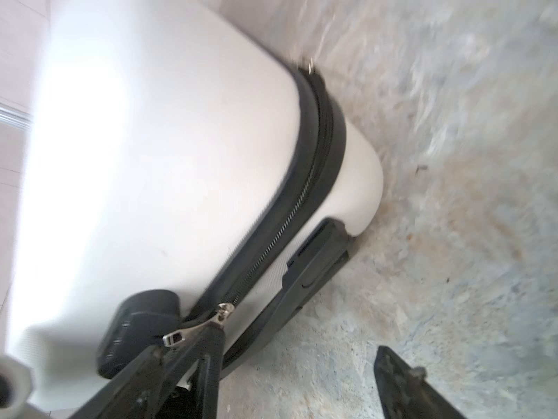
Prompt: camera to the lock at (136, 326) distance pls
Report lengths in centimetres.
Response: 11.7 cm from the camera.

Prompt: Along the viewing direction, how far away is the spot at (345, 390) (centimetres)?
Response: It's 18.7 cm away.

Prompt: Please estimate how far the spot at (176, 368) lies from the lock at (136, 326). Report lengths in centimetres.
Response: Somewhere around 3.1 cm.

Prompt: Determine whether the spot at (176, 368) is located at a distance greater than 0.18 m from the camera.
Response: No.

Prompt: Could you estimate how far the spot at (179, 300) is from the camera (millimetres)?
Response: Somewhere near 134 mm.

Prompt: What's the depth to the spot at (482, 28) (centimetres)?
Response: The camera is 18.7 cm from the spot at (482, 28).

